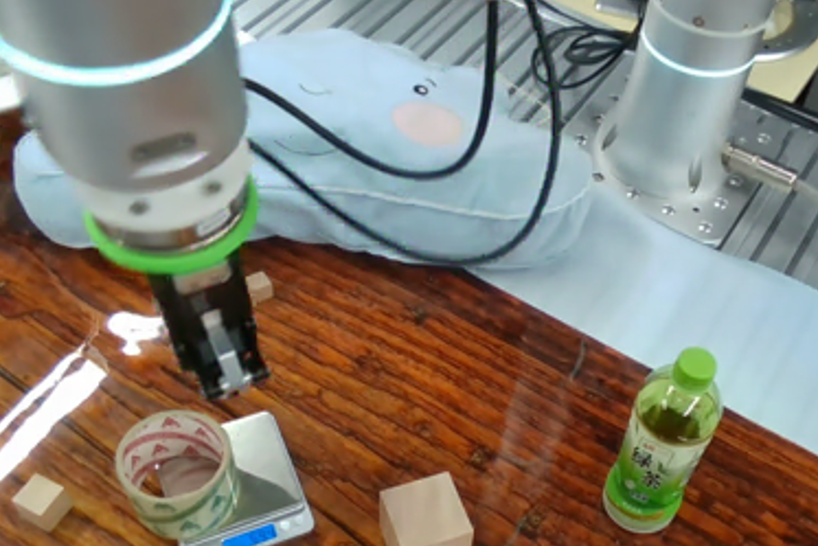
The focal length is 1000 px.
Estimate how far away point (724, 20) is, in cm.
96.6
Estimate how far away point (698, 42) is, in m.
0.989
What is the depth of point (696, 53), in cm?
99.9
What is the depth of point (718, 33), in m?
0.978
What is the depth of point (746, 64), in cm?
102.5
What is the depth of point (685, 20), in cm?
97.9
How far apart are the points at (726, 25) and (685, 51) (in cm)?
5.0
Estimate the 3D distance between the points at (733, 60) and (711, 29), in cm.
4.8
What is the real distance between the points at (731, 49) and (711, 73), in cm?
3.2
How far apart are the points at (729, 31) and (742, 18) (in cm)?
1.7
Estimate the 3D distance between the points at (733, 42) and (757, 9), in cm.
3.8
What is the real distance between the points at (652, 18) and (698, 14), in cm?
6.6
